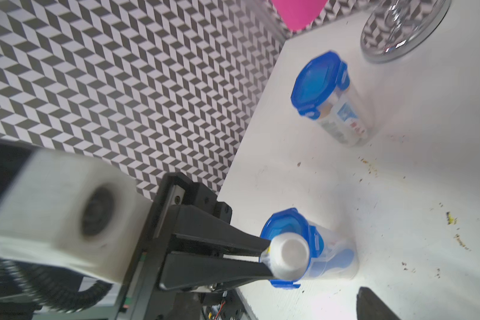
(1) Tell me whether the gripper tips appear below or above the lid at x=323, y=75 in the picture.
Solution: Below
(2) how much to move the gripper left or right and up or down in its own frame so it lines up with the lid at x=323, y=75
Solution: Right by 0.077 meters / up by 0.095 meters
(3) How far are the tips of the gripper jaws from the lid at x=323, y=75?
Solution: Approximately 0.285 meters
